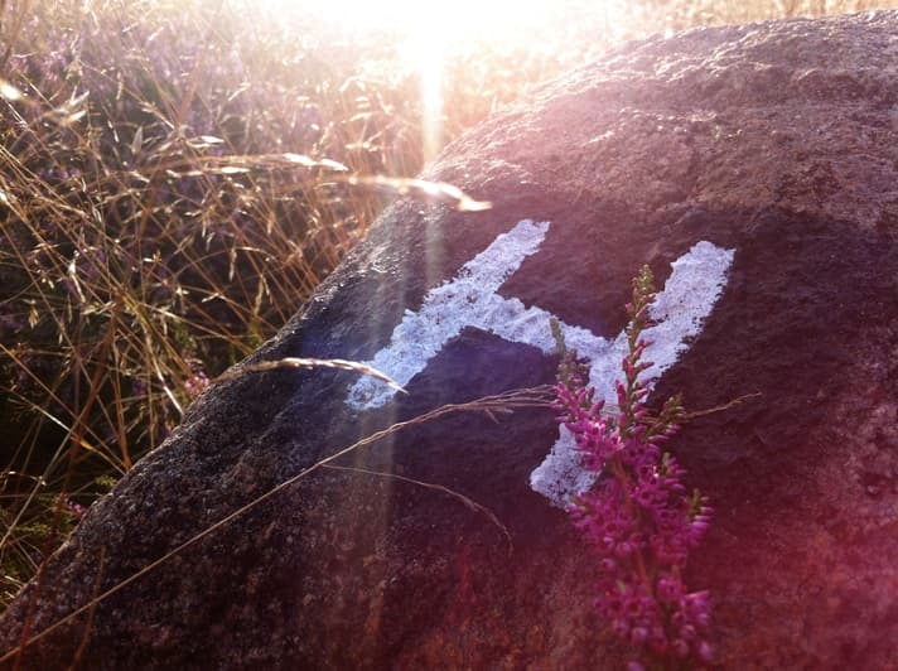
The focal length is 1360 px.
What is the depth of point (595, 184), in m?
0.508
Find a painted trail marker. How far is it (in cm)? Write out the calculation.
Position in the image: (536, 329)
Edge pixels: (370, 363), (710, 310)
Span in pixels = √((710 - 370)² + (363 - 310)²) = 344 px
True span ≈ 12.0 cm
Distance from the camera = focal length × true span / span in pixels = 1360 × 12.0 / 344 = 47.4 cm
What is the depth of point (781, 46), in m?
0.553
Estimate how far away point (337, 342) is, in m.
0.499
